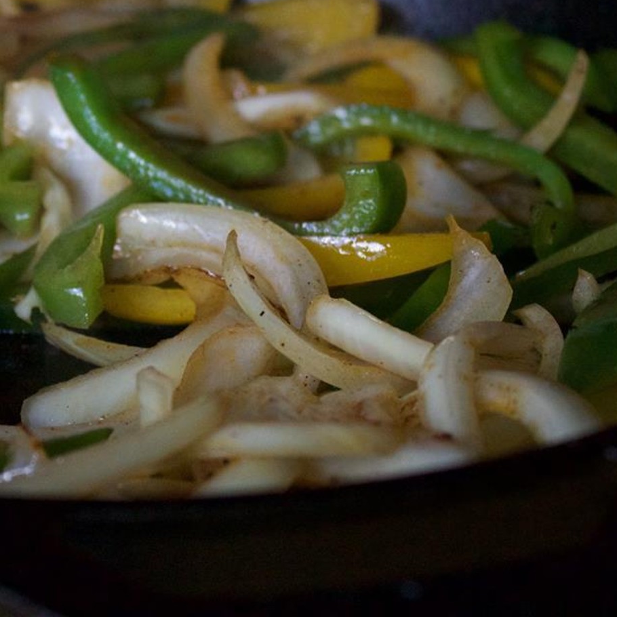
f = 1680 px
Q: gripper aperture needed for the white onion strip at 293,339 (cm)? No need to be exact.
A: 1 cm
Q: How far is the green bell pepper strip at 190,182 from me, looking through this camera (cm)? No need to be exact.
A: 41 cm
